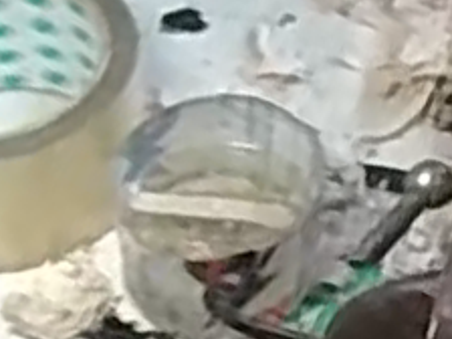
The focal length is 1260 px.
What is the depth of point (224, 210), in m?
0.40
